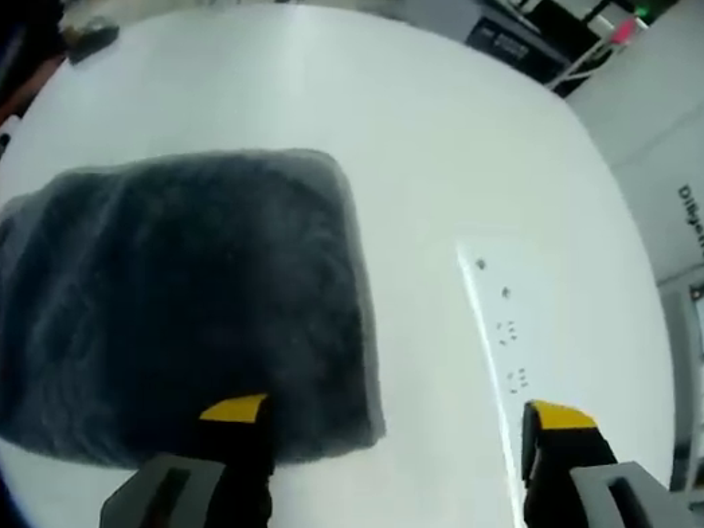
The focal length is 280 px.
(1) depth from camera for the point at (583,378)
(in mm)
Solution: 205
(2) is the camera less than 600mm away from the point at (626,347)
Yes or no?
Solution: yes
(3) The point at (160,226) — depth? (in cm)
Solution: 13.0
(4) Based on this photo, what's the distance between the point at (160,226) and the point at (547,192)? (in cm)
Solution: 39.0
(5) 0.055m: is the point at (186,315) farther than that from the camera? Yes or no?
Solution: yes
